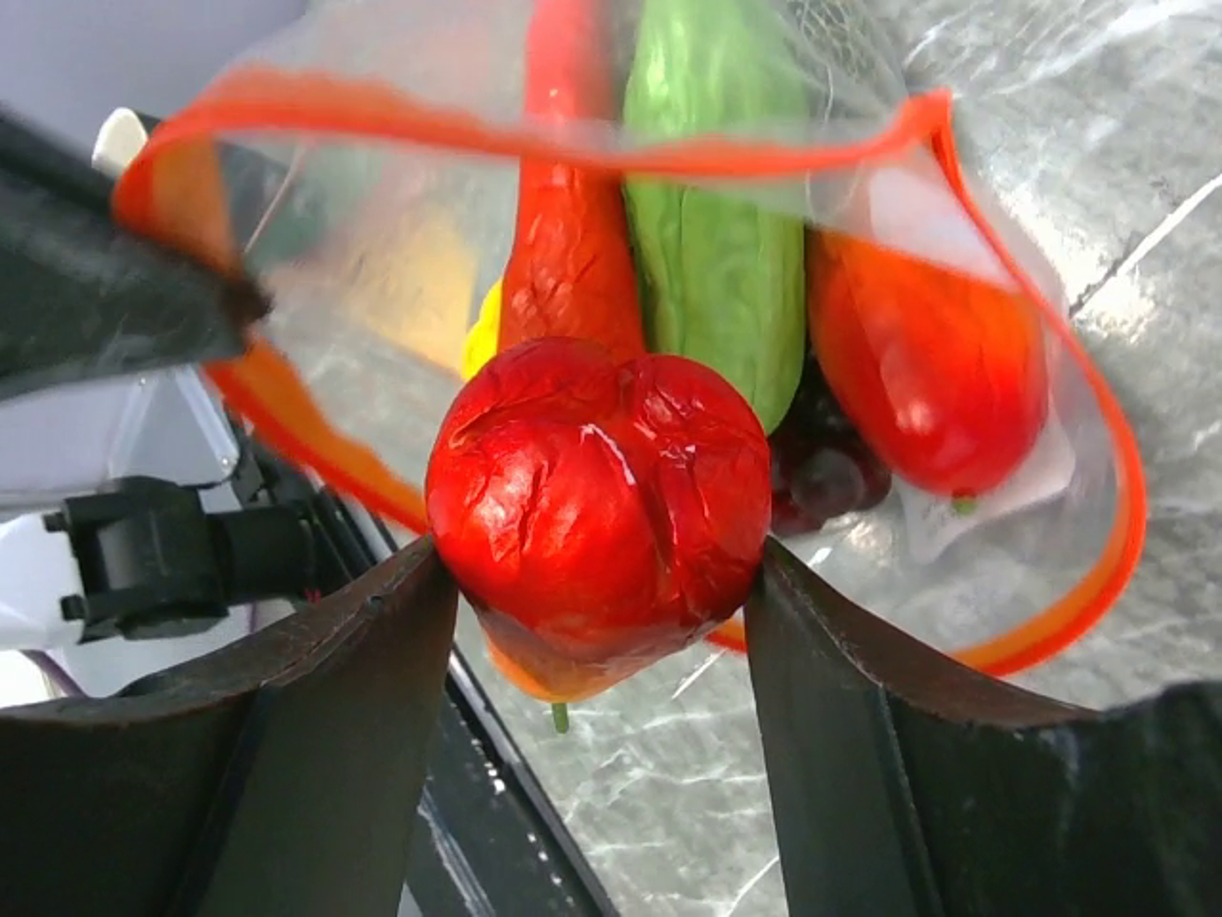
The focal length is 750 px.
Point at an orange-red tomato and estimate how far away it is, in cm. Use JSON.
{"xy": [930, 354], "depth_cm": 17.3}
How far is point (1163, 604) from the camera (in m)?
0.239
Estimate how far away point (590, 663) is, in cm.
12.3
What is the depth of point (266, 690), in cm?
7.0
